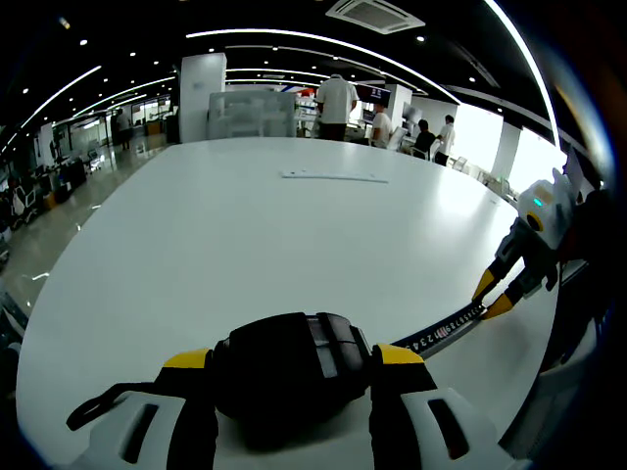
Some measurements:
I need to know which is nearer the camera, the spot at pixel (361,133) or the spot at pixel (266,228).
The spot at pixel (266,228) sits closer.

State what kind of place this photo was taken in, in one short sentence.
It was taken in a large open-plan office.

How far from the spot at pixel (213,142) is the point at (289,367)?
The distance is about 88.1 cm.

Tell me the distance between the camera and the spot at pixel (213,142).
It's about 71.6 cm away.

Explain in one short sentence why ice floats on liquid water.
Ice floats because it is less dense than liquid water.

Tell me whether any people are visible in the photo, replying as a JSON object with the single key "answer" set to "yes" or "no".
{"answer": "yes"}

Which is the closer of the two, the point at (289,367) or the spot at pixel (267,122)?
The closer one is the point at (289,367).

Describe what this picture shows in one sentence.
A wide-angle view from a gripper shows a dark object between its fingers over a white table, with another gripper holding a black strip with white numbers at the right and people in an office behind.

